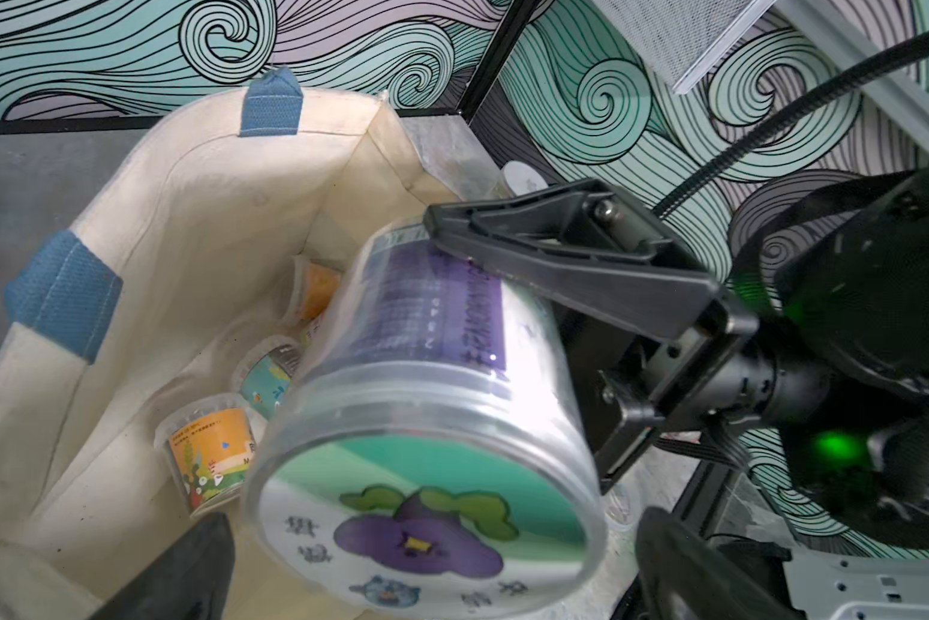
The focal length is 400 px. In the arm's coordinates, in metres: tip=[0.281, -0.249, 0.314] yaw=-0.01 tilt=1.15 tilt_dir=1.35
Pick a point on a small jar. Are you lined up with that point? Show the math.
Small jar: pixel (209, 449)
Spot straight below the gripper: (274, 583)
Gap right in the picture ≈ -0.070 m
Gap up in the picture ≈ 0.079 m
Picture right, in the arm's axes = (cos(yaw), sin(yaw)) = (cos(-0.01), sin(-0.01)) = (1.000, -0.010)
Picture up, in the arm's axes = (-sin(yaw), cos(yaw)) = (0.010, 1.000)
Move = gap right * picture right + gap up * picture up = -0.070 * (1.000, -0.010) + 0.079 * (0.010, 1.000) = (-0.069, 0.080) m
New position = tip + move = (0.281, -0.249) + (-0.069, 0.080) = (0.212, -0.169) m
Distance to move = sqrt((-0.069)^2 + 0.080^2) = 0.106 m
Lined up (within 0.02 m)? 0.106 >= 0.02, so no
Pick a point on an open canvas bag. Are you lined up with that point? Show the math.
Open canvas bag: pixel (165, 218)
Spot straight below the gripper: (274, 583)
Gap right in the picture ≈ -0.114 m
Gap up in the picture ≈ 0.149 m
Picture right, in the arm's axes = (cos(yaw), sin(yaw)) = (cos(-0.01), sin(-0.01)) = (1.000, -0.010)
Picture up, in the arm's axes = (-sin(yaw), cos(yaw)) = (0.010, 1.000)
Move = gap right * picture right + gap up * picture up = -0.114 * (1.000, -0.010) + 0.149 * (0.010, 1.000) = (-0.113, 0.150) m
New position = tip + move = (0.281, -0.249) + (-0.113, 0.150) = (0.168, -0.099) m
Distance to move = sqrt((-0.113)^2 + 0.150^2) = 0.188 m
Lined up (within 0.02 m)? 0.188 >= 0.02, so no
